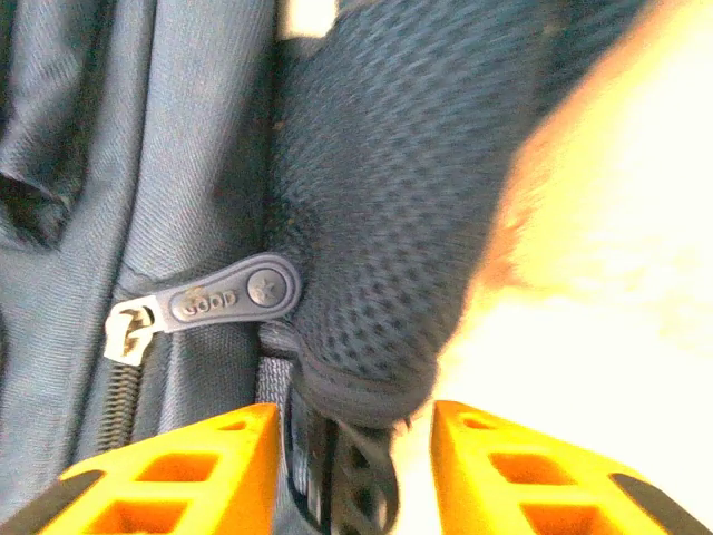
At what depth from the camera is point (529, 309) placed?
11.8cm

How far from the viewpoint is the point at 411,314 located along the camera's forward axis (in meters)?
0.083

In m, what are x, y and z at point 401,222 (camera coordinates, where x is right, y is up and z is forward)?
(0.009, 0.008, 0.084)

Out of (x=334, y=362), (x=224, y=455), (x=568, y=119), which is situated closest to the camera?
(x=224, y=455)

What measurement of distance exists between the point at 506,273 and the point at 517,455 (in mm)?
59

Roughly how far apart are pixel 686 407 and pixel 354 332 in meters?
0.079

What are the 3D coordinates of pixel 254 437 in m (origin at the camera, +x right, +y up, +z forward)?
(-0.017, -0.029, 0.074)

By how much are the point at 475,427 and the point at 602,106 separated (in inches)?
3.27

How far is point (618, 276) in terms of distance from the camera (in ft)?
0.348

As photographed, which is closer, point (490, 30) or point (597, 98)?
point (490, 30)

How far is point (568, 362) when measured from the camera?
0.113 meters

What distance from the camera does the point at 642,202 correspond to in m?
0.103

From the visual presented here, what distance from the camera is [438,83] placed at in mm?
80

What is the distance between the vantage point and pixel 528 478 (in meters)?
0.073

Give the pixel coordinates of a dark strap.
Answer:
(334, 469)

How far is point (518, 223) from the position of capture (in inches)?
4.68

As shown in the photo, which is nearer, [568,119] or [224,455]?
[224,455]
